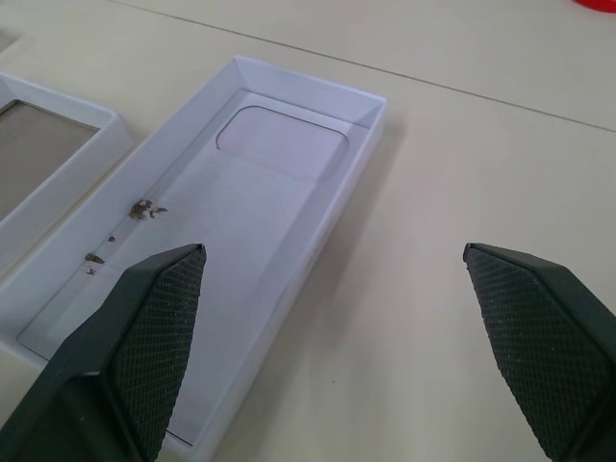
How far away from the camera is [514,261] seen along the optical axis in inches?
3.20

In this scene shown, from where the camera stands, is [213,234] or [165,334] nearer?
[165,334]

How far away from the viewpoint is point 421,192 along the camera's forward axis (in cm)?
21.4

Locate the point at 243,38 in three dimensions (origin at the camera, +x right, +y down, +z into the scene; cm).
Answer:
(-4.9, -15.9, 31.1)

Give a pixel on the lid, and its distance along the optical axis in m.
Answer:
[250,222], 0.204 m

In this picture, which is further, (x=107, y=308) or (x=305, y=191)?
(x=305, y=191)

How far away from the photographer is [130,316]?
0.207 feet

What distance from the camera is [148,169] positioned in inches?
8.49

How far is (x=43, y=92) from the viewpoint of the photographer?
0.823ft

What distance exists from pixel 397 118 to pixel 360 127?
26 millimetres

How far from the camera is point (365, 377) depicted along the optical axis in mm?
159

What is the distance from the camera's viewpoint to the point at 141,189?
213 millimetres

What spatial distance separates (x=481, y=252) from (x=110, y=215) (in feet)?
0.595

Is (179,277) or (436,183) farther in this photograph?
(436,183)

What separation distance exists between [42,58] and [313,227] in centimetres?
27.5

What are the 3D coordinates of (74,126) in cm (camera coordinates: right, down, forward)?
(-15.4, -7.0, 25.3)

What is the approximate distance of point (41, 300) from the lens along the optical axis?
0.586 feet

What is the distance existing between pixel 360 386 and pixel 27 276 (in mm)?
157
